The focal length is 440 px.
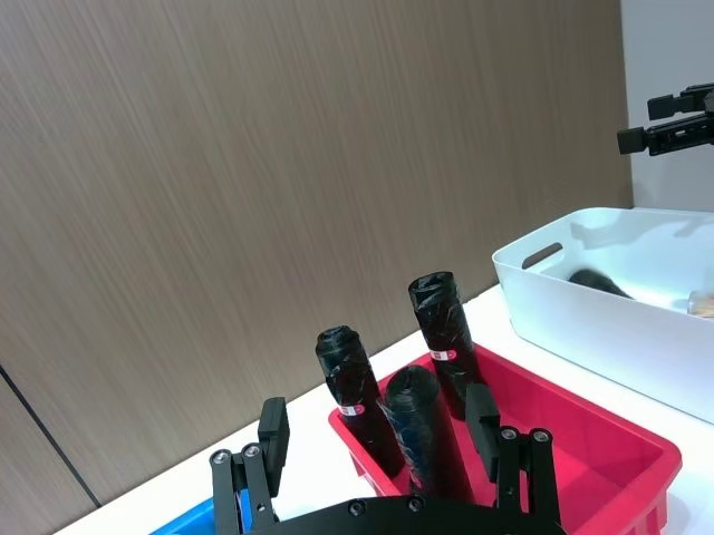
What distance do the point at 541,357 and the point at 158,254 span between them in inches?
18.46

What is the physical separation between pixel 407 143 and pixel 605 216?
0.955 feet

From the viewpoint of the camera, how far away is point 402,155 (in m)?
0.613

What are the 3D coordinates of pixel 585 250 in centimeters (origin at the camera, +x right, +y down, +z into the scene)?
(32.6, -1.6, 63.0)

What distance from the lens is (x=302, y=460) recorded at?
498mm

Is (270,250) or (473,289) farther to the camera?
(473,289)

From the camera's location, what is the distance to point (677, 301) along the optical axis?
1.775 feet

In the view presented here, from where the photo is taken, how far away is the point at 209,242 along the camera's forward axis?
519mm

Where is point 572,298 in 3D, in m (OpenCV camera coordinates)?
(0.220, 0.038, 0.450)

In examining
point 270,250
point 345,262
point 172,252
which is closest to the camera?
point 172,252

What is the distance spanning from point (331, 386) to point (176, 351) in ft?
0.791

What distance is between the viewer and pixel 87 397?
1.608 ft

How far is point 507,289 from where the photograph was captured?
0.550 meters

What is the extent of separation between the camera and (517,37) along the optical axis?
0.664 m

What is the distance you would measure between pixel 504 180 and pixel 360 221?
0.266 meters

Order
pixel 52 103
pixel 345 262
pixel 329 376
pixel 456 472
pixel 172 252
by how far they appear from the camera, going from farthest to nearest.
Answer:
pixel 345 262, pixel 172 252, pixel 52 103, pixel 329 376, pixel 456 472

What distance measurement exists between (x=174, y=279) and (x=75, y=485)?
263 millimetres

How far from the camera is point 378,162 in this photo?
0.599m

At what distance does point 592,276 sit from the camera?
0.633 meters

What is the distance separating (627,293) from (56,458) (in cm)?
73.3

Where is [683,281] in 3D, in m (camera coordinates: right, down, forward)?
(0.400, 0.024, 0.536)

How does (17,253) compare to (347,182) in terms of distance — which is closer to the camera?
(17,253)

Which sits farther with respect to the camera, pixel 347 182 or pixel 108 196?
pixel 347 182
